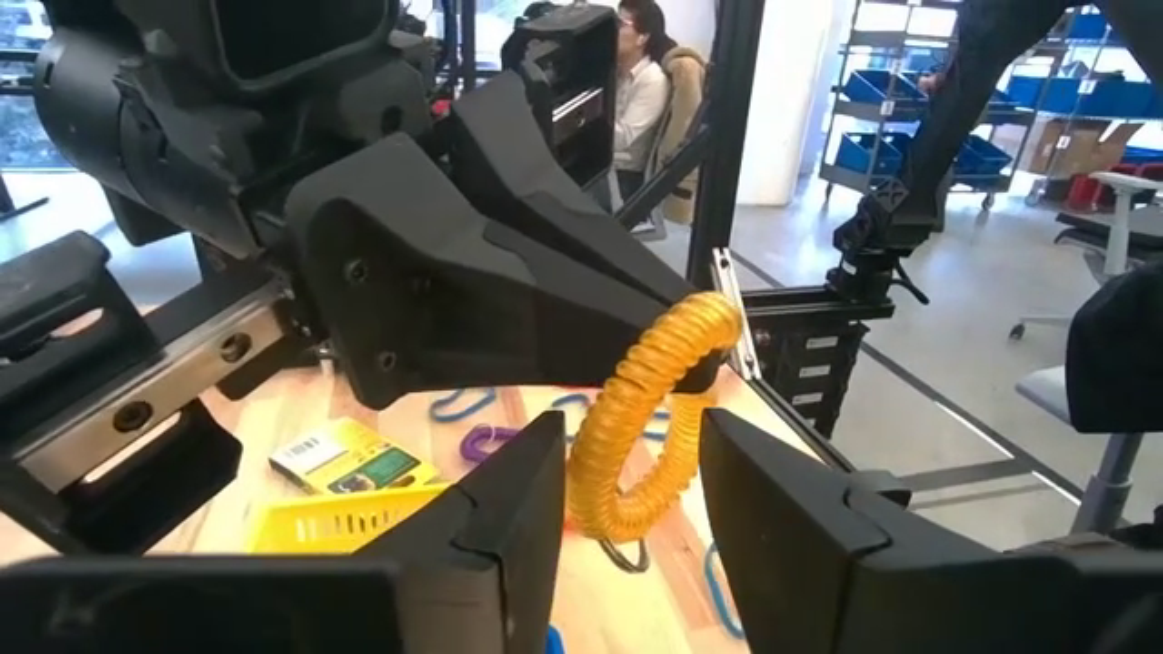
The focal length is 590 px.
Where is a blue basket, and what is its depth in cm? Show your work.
Pixel: (865, 88)
Endpoints: (846, 85), (916, 88)
Size in pixels = √((916 − 846)² + (88 − 85)²) = 70 px
Actual size ≈ 43.8 cm
Distance = focal length × actual size ÷ size in pixels = 590 × 43.8 ÷ 70 = 369.2 cm
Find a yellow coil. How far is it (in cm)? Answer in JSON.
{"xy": [700, 326], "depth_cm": 10.3}
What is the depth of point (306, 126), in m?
0.121
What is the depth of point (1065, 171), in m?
4.517
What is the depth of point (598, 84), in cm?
18.1
